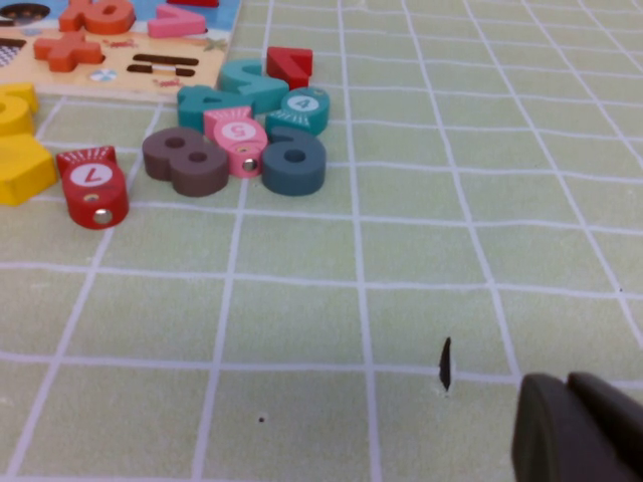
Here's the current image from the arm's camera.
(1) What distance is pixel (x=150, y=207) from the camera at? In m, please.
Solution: 0.254 meters
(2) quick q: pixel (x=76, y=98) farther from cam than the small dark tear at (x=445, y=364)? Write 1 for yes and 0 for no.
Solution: 1
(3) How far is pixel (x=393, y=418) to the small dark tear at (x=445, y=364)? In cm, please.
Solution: 3.0 centimeters
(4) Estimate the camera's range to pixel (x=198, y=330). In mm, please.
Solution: 207 millimeters
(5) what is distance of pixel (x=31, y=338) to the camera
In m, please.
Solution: 0.198 meters
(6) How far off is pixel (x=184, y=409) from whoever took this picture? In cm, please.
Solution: 18.4 centimeters
